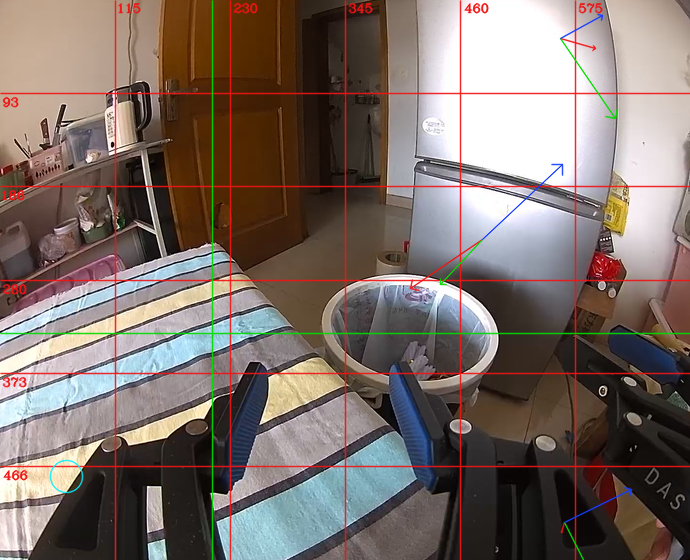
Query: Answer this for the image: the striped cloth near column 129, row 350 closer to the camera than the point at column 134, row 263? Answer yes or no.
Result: yes
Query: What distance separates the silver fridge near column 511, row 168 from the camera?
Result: about 551mm
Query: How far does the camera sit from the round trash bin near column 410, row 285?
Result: about 493mm
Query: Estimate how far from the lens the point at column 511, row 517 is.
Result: about 50mm
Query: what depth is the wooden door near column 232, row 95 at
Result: about 1093mm
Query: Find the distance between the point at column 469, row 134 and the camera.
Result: about 578mm
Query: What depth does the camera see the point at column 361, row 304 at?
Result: about 481mm
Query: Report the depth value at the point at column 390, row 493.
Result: about 156mm
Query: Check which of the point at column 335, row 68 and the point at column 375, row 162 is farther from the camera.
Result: the point at column 375, row 162
